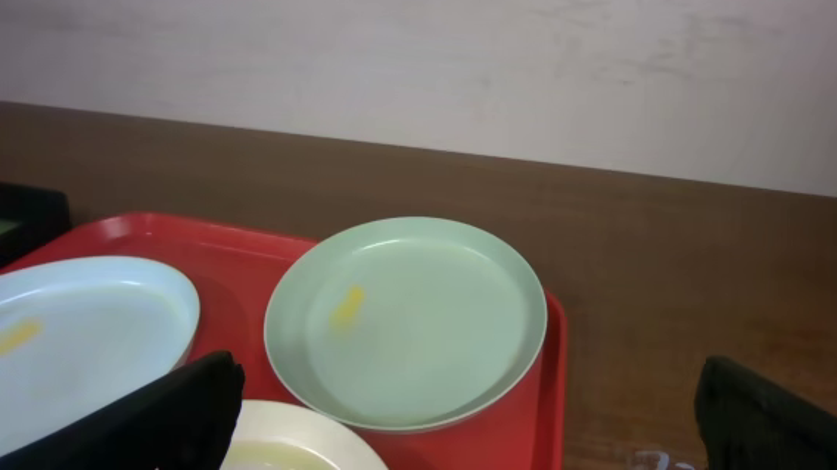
Q1. How far is it from the fingertips to the red tray @ (232, 258)?
1: 19.6 cm
2: 67.6 cm
3: 36.4 cm
4: 125.5 cm
A1. 3

